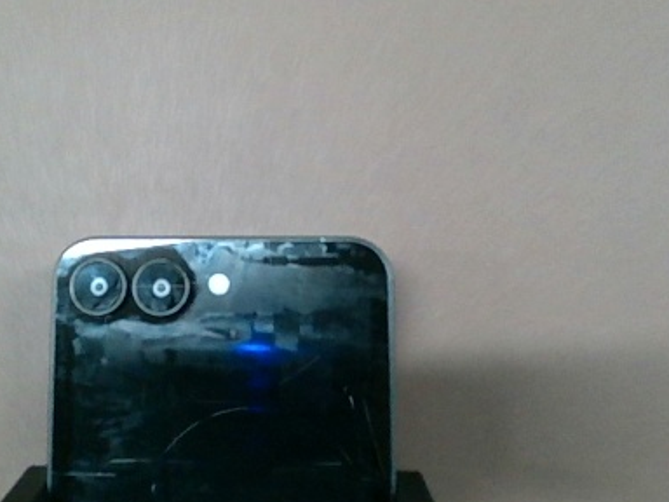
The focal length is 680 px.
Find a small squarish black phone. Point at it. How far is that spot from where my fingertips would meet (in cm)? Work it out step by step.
Where the fingertips would meet: pixel (230, 497), depth ≈ 16.4 cm
Small squarish black phone: pixel (222, 471), depth ≈ 14.0 cm
Forward = object depth − fingertip depth = 14.0 − 16.4 = -2.4 cm
Right of the fingertips ≈ 0.0 cm
Down from the fingertips ≈ -1.4 cm
Distance = √(forward² + right² + down²) = √((-2.4)² + 0.0² + (-1.4)²) = 2.8 cm
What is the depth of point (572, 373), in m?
0.166
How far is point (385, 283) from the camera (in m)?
0.146
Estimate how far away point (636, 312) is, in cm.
16.6
